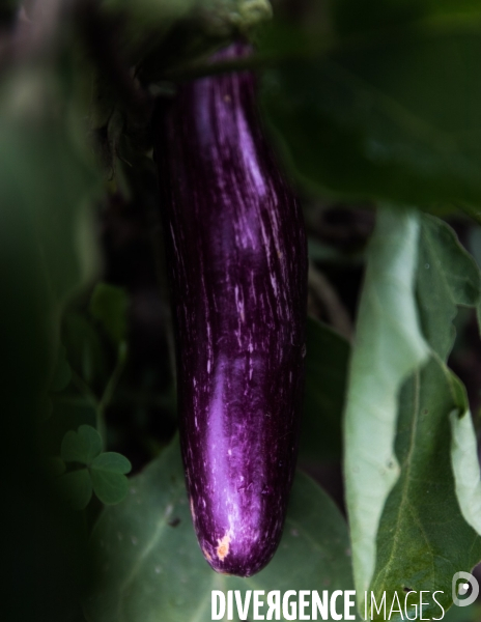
<question>Work out how far the green leaf at pixel (378, 379) is from the camera's viewpoint. Reply in plain English.</question>
<answer>The z-distance from the camera to the green leaf at pixel (378, 379) is 30.5 centimeters.</answer>
<question>Work out how far the purple eggplant at pixel (232, 312) is from the camera's viewpoint. Reply in plain English.</question>
<answer>The z-distance from the camera to the purple eggplant at pixel (232, 312) is 35.3 centimeters.</answer>
<question>Work out how far the point at (204, 392) is from the camera's viewpoint. Reply in plain English.</question>
<answer>The z-distance from the camera to the point at (204, 392) is 35.7 centimeters.</answer>
<question>Work out how far the point at (384, 113) is from the camera's viewpoint. Reply in plain English.</question>
<answer>The z-distance from the camera to the point at (384, 113) is 28.0 centimeters.</answer>
<question>Work out how far the point at (386, 63) is from the camera's viewpoint. Reply in plain English.</question>
<answer>The z-distance from the camera to the point at (386, 63) is 27.9 centimeters.</answer>
<question>Work out how far the point at (423, 100) is from the camera's viewpoint. Reply in plain English.</question>
<answer>The z-distance from the camera to the point at (423, 100) is 27.7 centimeters.</answer>
<question>Quick check: how far is the point at (386, 63) from the green leaf at pixel (378, 379)? Reply in plain English.</question>
<answer>The Euclidean distance from the point at (386, 63) to the green leaf at pixel (378, 379) measures 9.5 centimeters.</answer>
